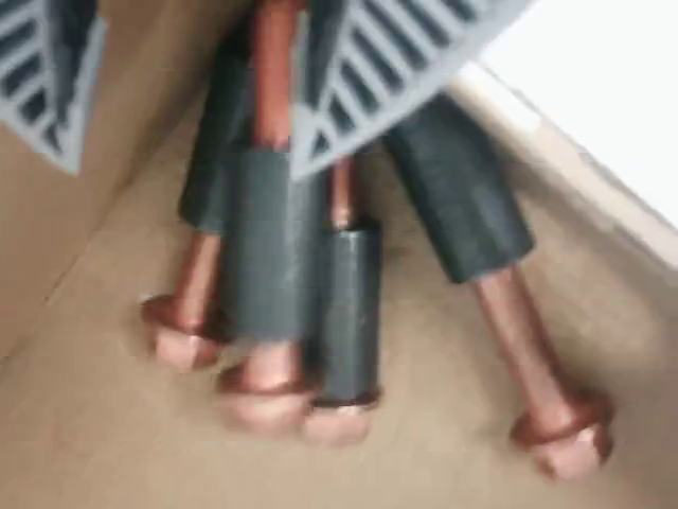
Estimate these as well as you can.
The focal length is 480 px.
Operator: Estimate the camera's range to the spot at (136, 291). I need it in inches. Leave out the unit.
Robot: 6.3
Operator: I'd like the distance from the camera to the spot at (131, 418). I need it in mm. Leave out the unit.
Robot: 154
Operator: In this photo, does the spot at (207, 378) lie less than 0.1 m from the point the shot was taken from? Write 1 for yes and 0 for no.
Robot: 0
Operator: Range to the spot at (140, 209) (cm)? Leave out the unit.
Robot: 16.1
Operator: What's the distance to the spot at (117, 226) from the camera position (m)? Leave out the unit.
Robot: 0.162
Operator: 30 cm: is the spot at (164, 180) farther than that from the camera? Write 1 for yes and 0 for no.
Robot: 0
